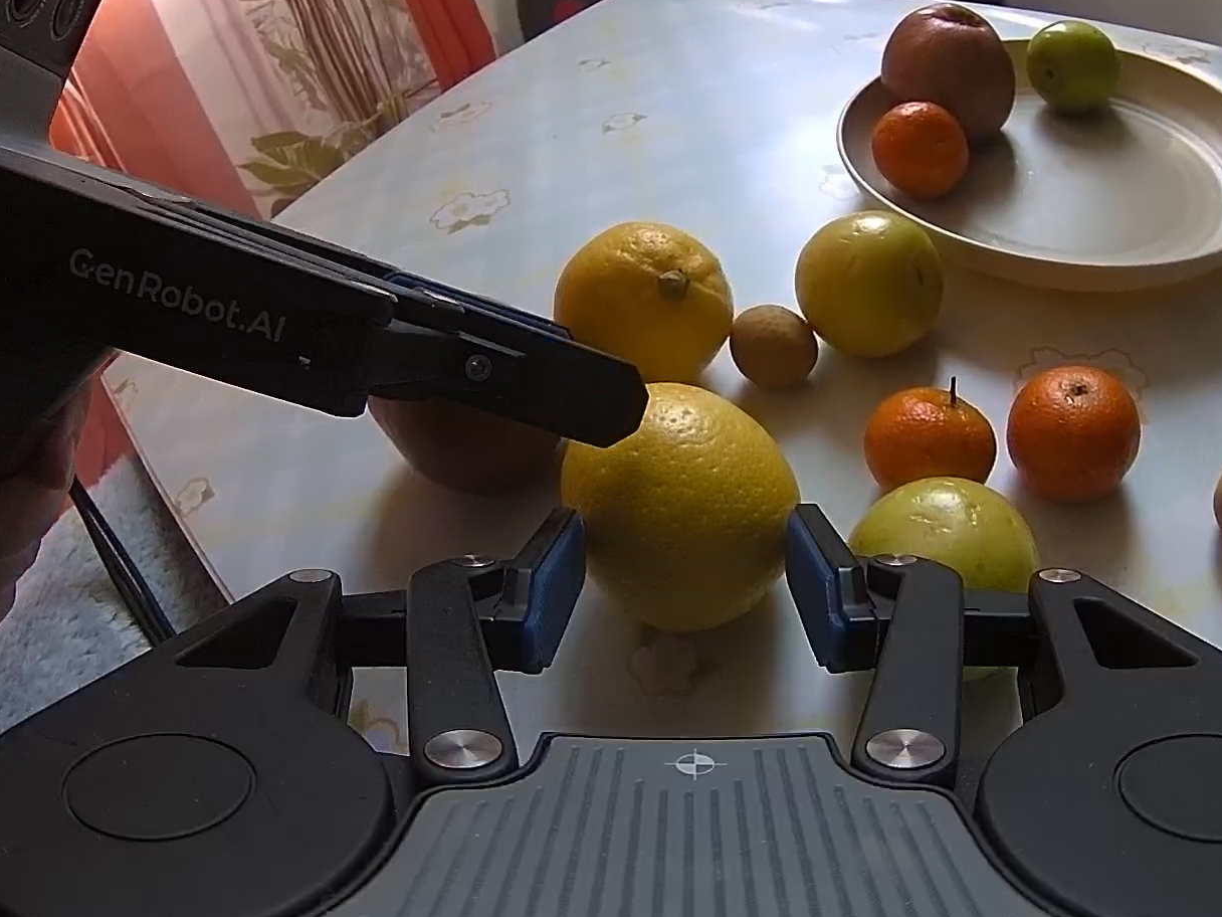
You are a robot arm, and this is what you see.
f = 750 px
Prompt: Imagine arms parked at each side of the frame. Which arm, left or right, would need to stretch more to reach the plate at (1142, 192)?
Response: Left

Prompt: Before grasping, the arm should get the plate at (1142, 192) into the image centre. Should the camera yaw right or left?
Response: Right

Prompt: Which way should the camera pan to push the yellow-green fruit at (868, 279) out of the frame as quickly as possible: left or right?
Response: Left

